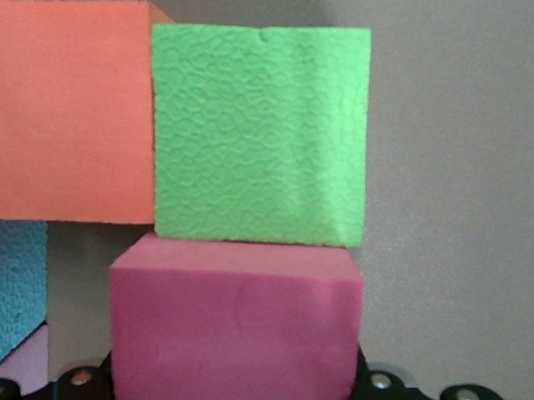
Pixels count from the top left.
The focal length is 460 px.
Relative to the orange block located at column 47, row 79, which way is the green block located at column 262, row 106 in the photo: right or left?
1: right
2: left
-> 1
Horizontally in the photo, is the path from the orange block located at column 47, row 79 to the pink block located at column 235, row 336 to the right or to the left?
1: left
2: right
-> 2
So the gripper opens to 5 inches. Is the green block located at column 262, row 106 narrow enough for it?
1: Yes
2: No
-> 1
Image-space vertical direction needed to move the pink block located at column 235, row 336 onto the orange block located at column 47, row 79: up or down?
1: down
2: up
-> 2
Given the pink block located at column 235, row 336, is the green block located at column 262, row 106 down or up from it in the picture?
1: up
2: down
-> 1
